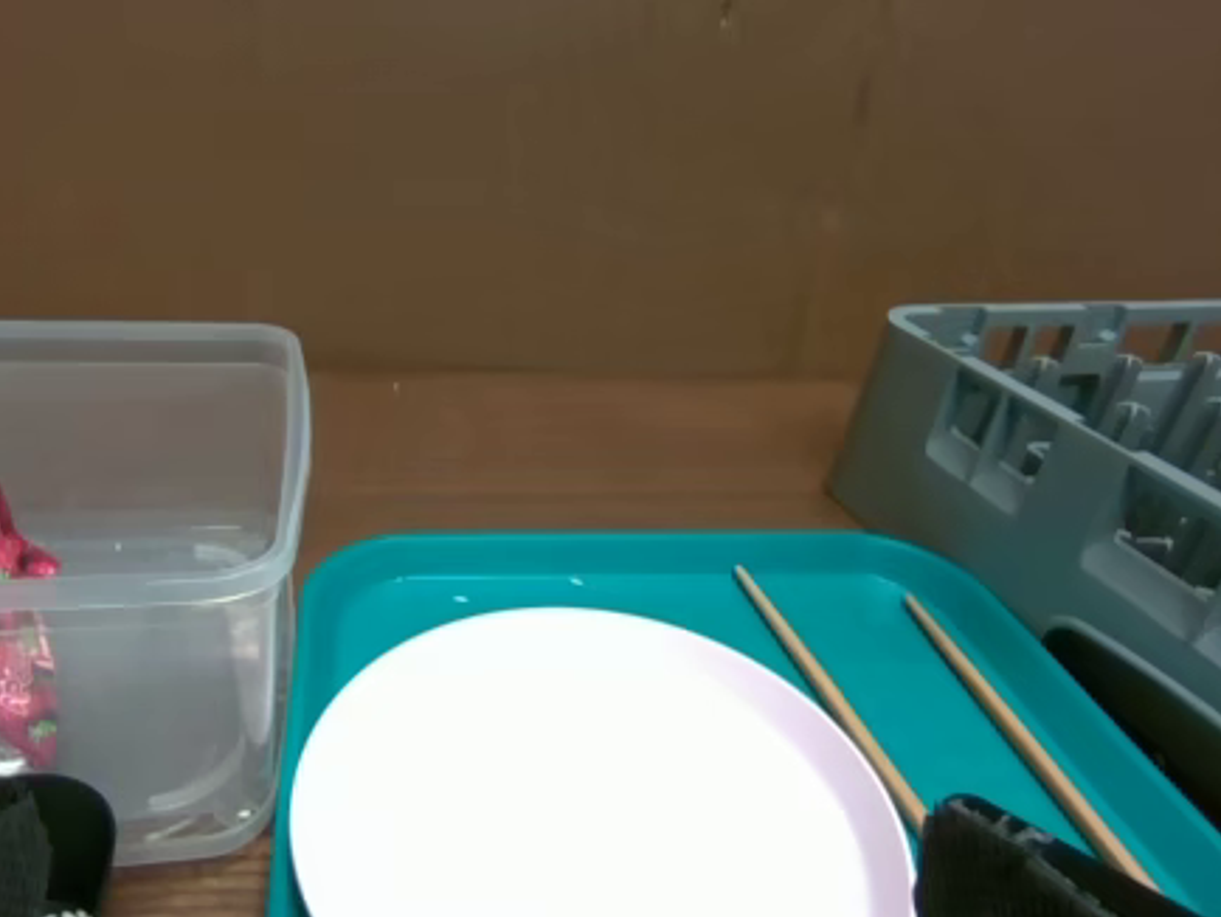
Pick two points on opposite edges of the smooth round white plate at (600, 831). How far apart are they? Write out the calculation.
Actual size ≈ 18.6 cm
Edges: (291, 810), (893, 810)
Size in the image = 893 - 291 = 602 px
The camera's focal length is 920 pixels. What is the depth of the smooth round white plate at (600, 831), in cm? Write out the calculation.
Distance from the camera = focal length × actual size / size in the image = 920 × 18.6 / 602 = 28.4 cm
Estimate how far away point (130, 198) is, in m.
0.545
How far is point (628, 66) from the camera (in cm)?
53.3
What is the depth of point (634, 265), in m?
0.596
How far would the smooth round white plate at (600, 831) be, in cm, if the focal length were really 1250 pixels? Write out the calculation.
Distance from the camera = focal length × actual size / size in the image = 1250 × 18.6 / 602 = 38.6 cm
